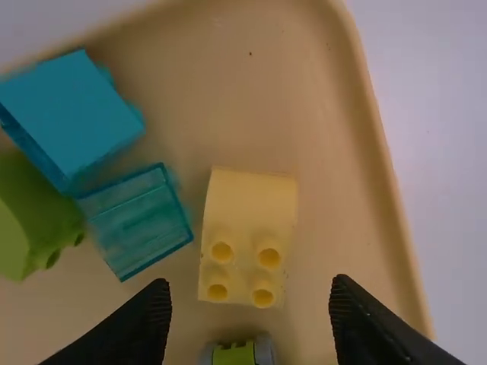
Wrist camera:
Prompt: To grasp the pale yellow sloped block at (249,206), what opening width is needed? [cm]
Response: 3.2 centimetres.

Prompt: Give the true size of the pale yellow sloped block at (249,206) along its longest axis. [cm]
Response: 4.9 centimetres.

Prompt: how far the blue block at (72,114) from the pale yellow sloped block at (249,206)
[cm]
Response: 6.3 centimetres.

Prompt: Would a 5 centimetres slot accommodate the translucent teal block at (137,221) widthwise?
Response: Yes.

